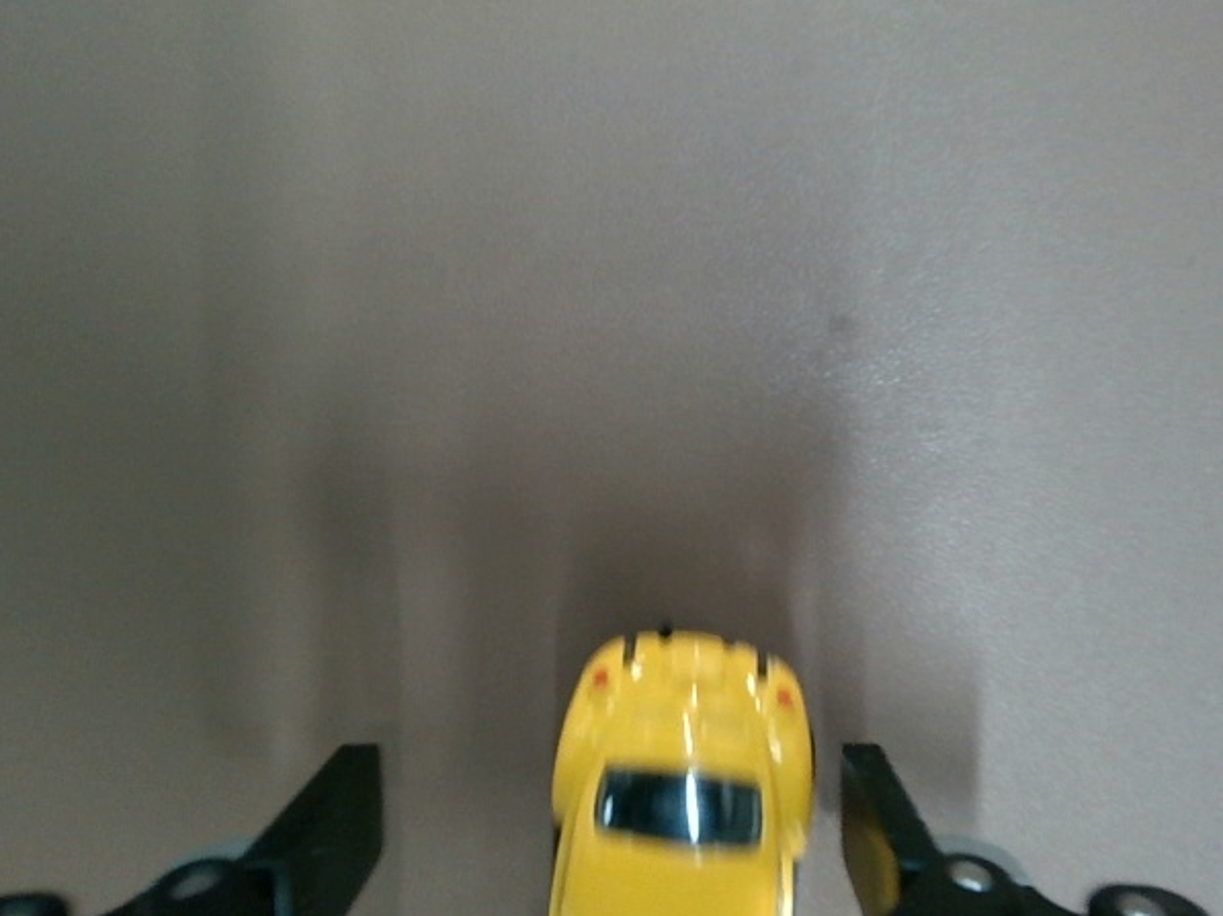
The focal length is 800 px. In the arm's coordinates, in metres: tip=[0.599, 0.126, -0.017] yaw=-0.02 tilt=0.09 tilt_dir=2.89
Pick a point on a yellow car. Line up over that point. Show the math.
Yellow car: at (685, 757)
Going straight down, the gripper lands at: (612, 760)
Gap right in the image ≈ 0.018 m
Gap up in the image ≈ 0.018 m
Image right, in the arm's axes = (cos(yaw), sin(yaw)) = (cos(-0.02), sin(-0.02)) = (1.000, -0.020)
Image up, in the arm's axes = (-sin(yaw), cos(yaw)) = (0.020, 1.000)
Move = gap right · image right + gap up · image up = 0.018 · (1.000, -0.020) + 0.018 · (0.020, 1.000) = (0.018, 0.018) m
Goal = tip + move = (0.599, 0.126) + (0.018, 0.018) = (0.617, 0.144) m
Distance to move = √(0.018² + 0.018²) = 0.025 m
Lined up to begin with (within 0.02 m)? 0.025 ≥ 0.02, so no
